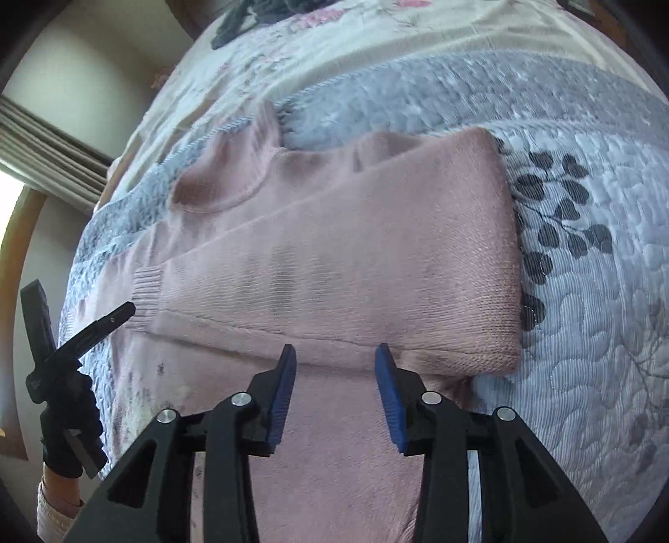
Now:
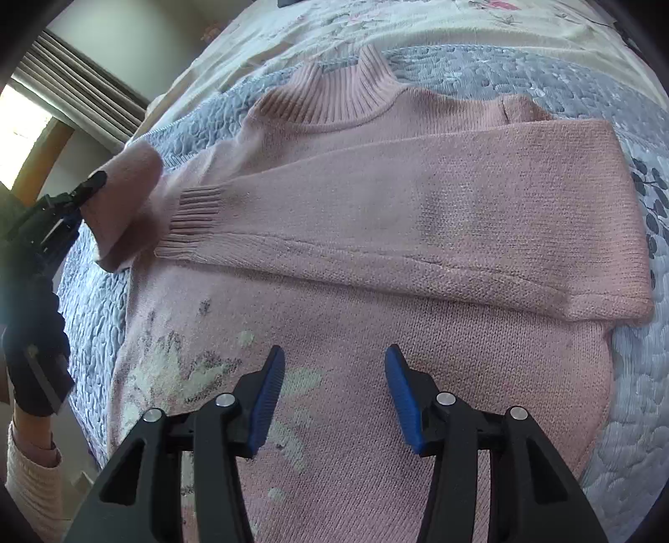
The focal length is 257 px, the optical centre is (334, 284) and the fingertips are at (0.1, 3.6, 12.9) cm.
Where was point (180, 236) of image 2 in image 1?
[139, 312]
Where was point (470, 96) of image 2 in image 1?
[340, 140]
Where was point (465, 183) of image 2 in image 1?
[310, 253]
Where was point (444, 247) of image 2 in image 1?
[288, 319]
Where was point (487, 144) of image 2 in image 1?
[332, 205]
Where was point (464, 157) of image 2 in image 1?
[313, 225]
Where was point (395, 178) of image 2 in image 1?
[262, 256]
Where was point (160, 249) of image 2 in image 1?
[128, 323]
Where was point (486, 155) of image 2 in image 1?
[330, 218]
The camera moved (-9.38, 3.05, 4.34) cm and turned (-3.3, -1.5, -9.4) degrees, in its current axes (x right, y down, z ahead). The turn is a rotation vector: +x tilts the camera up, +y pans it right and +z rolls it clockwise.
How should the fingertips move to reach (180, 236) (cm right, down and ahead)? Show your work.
In image 1: (139, 312)
Lens distortion: too large to triangulate
Depth ≈ 24.3 cm
Right of the camera ≈ -17.0 cm
Down from the camera ≈ -5.3 cm
Offset = (right, down, depth) − fingertips = (-17.0, -5.3, 24.3) − (0.1, 3.6, 12.9) = (-17.1, -8.9, 11.4) cm
Would the fingertips close on that exact spot? no
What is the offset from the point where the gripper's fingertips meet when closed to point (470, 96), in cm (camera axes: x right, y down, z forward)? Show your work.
In image 1: (340, 140)
Lens distortion: too large to triangulate
Depth ≈ 16.9 cm
Right of the camera ≈ 12.9 cm
Down from the camera ≈ -17.9 cm
Offset = (right, down, depth) − fingertips = (12.9, -17.9, 16.9) − (0.1, 3.6, 12.9) = (12.8, -21.5, 4.0) cm
Would the fingertips close on that exact spot? no
